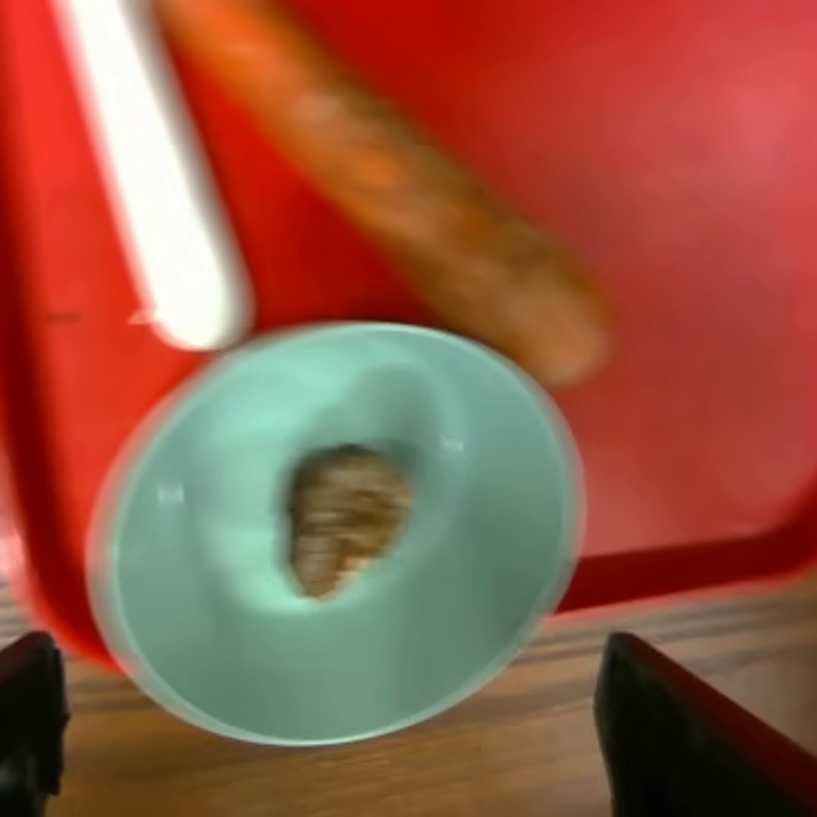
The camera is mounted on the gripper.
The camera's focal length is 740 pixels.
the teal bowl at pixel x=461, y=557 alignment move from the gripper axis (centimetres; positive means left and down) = [-3.9, +6.9]
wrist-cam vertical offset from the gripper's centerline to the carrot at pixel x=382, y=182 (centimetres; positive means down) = -4.5
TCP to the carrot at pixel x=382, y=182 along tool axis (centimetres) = 10.6
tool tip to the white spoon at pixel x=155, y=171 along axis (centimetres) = 10.9
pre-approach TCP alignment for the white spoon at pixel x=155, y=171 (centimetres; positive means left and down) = [+4.2, -4.7]
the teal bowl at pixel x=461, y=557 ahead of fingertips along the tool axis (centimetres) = 11.5
